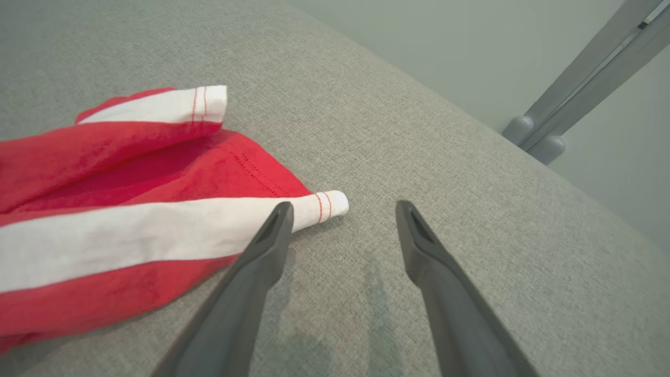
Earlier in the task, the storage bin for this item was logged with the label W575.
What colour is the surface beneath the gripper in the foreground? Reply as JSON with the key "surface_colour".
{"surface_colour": "grey"}
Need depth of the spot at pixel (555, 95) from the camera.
~0.395 meters
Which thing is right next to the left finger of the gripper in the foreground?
A piece of fabric is next to the left gripper finger.
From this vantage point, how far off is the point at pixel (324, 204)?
~0.134 meters
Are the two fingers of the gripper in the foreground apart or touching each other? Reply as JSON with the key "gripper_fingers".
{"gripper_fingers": "apart"}
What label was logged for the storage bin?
W575
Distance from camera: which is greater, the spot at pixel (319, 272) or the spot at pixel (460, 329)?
the spot at pixel (319, 272)
